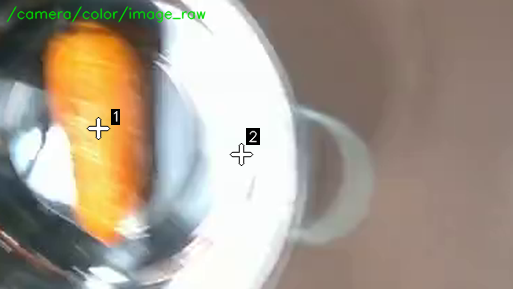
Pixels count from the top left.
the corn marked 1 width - 50 millimeters
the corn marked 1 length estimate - 145 millimeters
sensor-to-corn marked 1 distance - 324 millimeters
